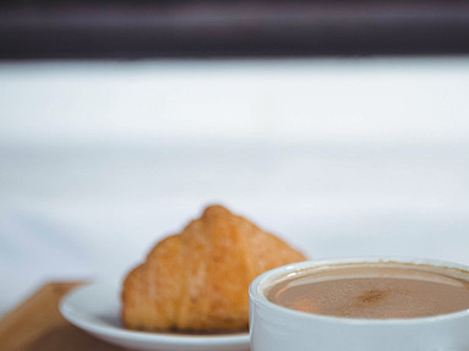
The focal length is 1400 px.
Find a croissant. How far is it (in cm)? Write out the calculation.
Position in the image: (202, 274)
Edges: (121, 318), (278, 237)
Apparent size = √((278 − 121)² + (318 − 237)²) = 177 px
Actual size ≈ 8.3 cm
Distance = focal length × actual size / apparent size = 1400 × 8.3 / 177 = 65.6 cm
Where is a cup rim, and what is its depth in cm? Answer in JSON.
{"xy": [356, 259], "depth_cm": 61.2}
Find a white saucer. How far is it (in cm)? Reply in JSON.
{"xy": [158, 346], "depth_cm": 62.8}
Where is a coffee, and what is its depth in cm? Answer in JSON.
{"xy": [378, 291], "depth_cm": 57.5}
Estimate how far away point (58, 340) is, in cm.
68.4
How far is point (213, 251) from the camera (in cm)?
66.5
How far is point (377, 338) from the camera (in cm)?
52.0
